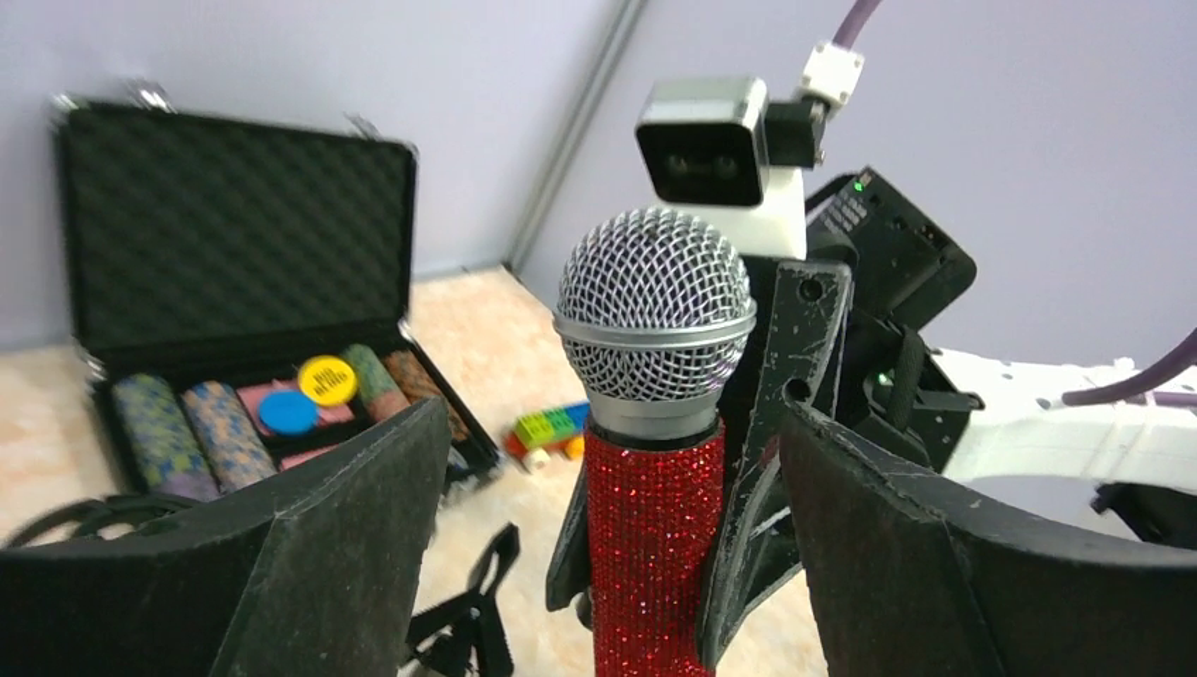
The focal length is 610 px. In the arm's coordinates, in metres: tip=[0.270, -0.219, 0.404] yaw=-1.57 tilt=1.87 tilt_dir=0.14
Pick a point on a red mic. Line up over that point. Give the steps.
Red mic: at (654, 318)
Where the gripper would land: (608, 417)
Error right in the picture ~ -0.001 m
Error up in the picture ~ 0.004 m
Picture right, in the arm's axes = (cos(yaw), sin(yaw)) = (cos(-1.57), sin(-1.57)) = (0.001, -1.000)
Picture up, in the arm's axes = (-sin(yaw), cos(yaw)) = (1.000, 0.001)
Move = error right * picture right + error up * picture up = -0.001 * (0.001, -1.000) + 0.004 * (1.000, 0.001) = (0.004, 0.001) m
Goal = tip + move = (0.270, -0.219) + (0.004, 0.001) = (0.274, -0.218) m
Distance to move = sqrt(0.004**2 + 0.001**2) = 0.004 m
Already lined up (within 0.02 m)? 0.004 < 0.02, so yes
